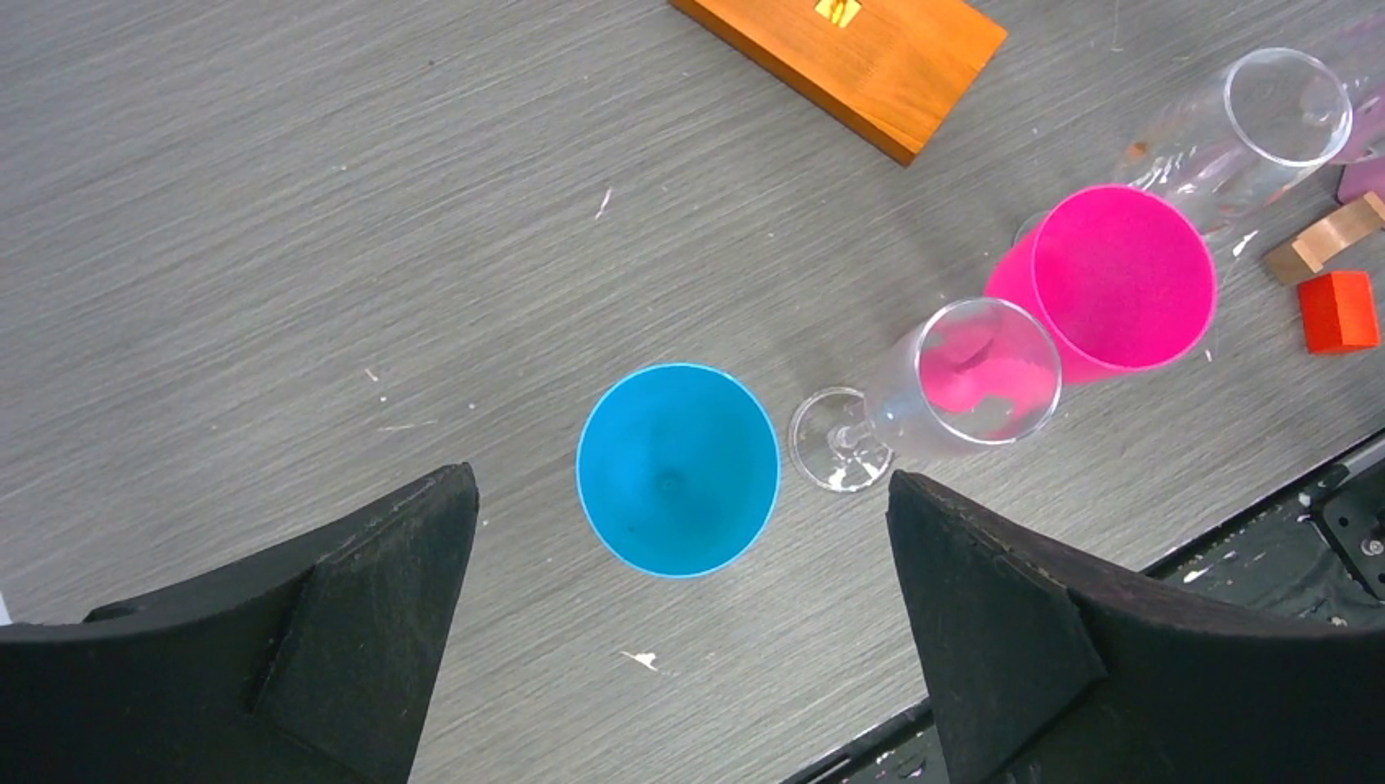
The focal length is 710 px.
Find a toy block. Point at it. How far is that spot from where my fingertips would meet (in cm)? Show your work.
Where the fingertips would meet: at (677, 481), depth ≈ 14.9 cm
Toy block: at (1335, 294), depth ≈ 46.0 cm
Ahead = object depth − fingertip depth = 46.0 − 14.9 = 31.1 cm
Right of the fingertips ≈ 42.7 cm
Down from the fingertips ≈ -8.4 cm
Distance = √(ahead² + right² + down²) = √(31.1² + 42.7² + (-8.4)²) = 53.5 cm
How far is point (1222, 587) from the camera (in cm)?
44.5
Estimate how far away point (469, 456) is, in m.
0.441
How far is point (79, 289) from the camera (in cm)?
44.8
